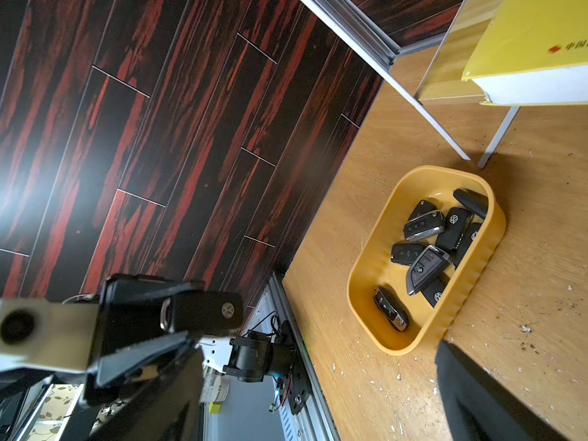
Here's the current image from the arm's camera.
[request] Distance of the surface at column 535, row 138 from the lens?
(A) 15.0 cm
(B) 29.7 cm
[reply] (B)
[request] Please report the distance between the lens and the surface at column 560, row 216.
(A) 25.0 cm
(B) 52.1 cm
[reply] (A)
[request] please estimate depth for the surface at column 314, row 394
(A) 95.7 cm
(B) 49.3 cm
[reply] (B)
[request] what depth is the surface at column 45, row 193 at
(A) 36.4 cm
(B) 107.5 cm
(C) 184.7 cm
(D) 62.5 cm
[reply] (D)
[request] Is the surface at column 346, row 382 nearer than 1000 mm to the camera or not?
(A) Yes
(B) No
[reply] (A)
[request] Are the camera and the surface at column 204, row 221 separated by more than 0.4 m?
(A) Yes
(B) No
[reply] (A)
